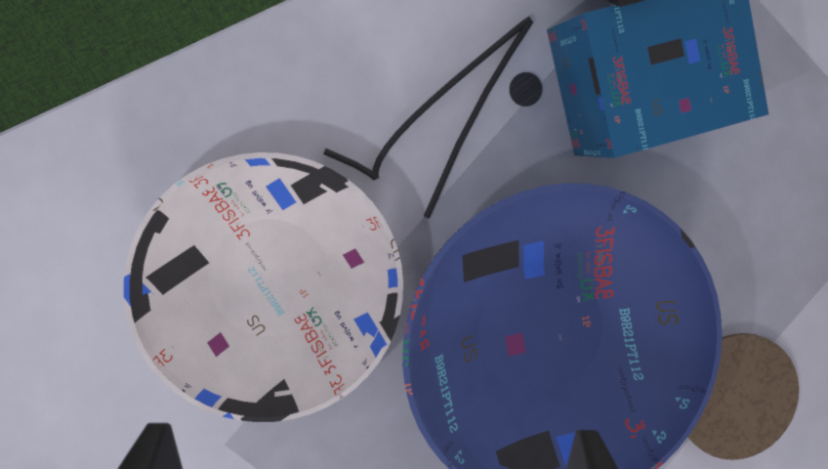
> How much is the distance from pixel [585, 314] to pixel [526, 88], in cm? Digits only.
16.0
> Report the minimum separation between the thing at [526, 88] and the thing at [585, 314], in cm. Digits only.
6.5
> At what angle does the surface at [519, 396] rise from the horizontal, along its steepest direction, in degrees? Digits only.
26
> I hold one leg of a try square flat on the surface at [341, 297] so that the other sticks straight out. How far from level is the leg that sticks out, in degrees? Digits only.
57
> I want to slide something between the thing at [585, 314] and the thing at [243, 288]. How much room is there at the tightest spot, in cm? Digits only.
0.5
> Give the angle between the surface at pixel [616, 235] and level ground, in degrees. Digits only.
36
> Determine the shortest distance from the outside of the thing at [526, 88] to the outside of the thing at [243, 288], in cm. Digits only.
12.3
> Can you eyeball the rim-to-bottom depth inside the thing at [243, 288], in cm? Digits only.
3.8
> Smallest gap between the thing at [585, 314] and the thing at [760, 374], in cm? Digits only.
3.6
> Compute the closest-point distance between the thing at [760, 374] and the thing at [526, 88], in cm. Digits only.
21.7
